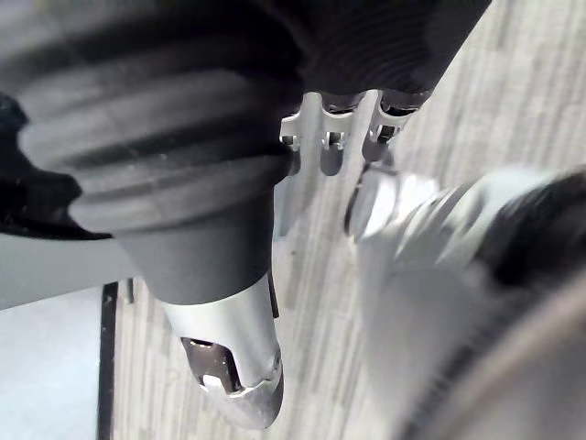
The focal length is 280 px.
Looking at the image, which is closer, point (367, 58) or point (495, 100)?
point (367, 58)

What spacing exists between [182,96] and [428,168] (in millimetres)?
528

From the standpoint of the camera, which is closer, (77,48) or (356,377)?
(77,48)

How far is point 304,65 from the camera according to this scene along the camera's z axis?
0.212 feet

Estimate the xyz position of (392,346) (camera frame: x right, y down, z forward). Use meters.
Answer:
(0.069, 0.078, 0.182)

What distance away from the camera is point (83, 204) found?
5.3 cm

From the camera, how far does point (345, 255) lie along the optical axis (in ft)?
1.868

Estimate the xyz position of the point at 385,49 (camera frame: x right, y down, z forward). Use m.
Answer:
(0.026, -0.047, 0.073)

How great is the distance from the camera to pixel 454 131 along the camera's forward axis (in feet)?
1.549

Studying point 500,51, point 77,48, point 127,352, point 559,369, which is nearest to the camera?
point 77,48

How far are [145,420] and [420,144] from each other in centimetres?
110.4

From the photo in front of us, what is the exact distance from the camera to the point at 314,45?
0.209ft

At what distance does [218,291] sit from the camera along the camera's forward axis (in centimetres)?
6.0

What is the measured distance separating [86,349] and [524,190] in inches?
40.34

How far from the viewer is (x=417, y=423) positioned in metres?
0.143

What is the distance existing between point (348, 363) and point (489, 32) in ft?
2.132

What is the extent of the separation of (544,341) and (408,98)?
106mm

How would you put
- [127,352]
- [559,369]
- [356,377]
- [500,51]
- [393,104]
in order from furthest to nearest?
1. [127,352]
2. [356,377]
3. [500,51]
4. [393,104]
5. [559,369]

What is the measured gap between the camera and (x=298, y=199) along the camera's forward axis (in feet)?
1.930

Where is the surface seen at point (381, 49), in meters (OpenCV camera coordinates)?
(0.025, -0.047, 0.073)

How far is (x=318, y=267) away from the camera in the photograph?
1.956 feet

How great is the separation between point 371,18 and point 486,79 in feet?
1.732

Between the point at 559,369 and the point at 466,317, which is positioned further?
the point at 466,317
